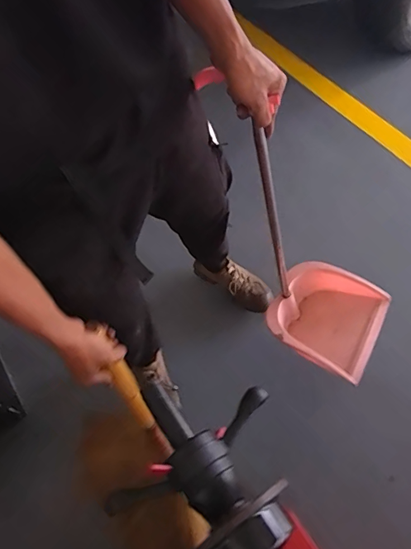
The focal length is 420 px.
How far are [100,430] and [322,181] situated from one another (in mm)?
1217

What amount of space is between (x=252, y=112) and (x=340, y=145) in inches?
49.73

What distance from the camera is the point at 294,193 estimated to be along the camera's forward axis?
1702mm

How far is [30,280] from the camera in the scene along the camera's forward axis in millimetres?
559

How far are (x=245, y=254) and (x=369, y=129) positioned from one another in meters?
0.728

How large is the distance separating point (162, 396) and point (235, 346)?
2.331ft

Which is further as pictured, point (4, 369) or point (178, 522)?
point (4, 369)

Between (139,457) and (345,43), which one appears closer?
(139,457)

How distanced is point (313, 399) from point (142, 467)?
21.22 inches

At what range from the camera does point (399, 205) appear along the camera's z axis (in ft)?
5.311

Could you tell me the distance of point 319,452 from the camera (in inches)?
47.22

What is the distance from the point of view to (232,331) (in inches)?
53.60

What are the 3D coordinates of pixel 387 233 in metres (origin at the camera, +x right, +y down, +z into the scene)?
(0.687, -0.153, 1.597)

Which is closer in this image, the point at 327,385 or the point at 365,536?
the point at 365,536

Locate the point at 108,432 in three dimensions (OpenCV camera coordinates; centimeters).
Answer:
(-27.2, 44.0, 118.0)

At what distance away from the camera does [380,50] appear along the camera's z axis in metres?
1.768

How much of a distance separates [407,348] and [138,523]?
988 mm

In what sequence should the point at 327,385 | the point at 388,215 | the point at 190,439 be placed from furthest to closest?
1. the point at 388,215
2. the point at 327,385
3. the point at 190,439

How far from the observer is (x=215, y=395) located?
1269 millimetres

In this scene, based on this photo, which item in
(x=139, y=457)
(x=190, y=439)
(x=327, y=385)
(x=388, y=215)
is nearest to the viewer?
(x=190, y=439)

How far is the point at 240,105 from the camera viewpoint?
0.622 meters

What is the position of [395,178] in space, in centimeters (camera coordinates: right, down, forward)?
(74.1, -37.6, 165.1)

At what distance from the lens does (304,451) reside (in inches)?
47.07
